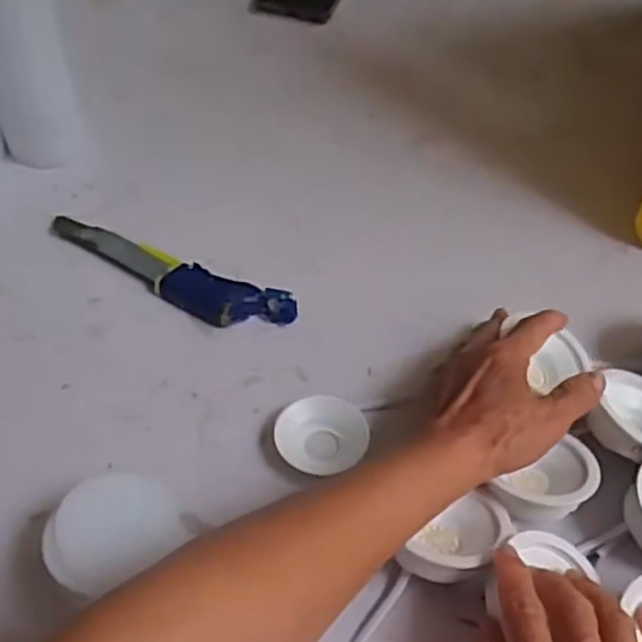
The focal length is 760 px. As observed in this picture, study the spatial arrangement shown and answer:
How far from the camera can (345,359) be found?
0.524m

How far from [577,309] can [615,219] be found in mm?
102

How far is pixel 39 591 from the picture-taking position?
0.389 meters

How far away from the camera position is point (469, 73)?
2.514ft

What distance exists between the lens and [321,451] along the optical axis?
1.528 feet

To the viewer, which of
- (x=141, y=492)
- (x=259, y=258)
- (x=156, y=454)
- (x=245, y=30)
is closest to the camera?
(x=141, y=492)

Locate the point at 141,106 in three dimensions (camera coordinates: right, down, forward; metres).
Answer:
(-0.160, -0.187, 0.713)

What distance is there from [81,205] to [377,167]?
0.240 meters

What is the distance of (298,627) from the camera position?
0.284 meters

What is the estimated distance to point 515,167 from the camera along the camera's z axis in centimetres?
65.6

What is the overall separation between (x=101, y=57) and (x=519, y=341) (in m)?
0.504

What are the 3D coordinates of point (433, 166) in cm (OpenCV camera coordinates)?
(9.2, -12.3, 64.9)

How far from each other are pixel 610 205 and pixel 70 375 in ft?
1.430

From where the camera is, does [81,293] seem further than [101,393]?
Yes

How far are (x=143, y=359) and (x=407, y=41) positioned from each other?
0.459 m

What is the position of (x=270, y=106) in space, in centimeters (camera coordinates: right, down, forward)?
(-4.5, -18.9, 72.5)

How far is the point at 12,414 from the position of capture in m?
0.482

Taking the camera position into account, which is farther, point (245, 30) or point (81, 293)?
point (245, 30)

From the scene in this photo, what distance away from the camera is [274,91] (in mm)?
737

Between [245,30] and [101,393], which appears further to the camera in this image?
[245,30]

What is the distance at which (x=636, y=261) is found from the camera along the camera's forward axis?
59.4 centimetres

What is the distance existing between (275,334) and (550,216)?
0.817 ft

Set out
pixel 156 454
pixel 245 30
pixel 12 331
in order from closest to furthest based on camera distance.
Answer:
pixel 156 454, pixel 12 331, pixel 245 30
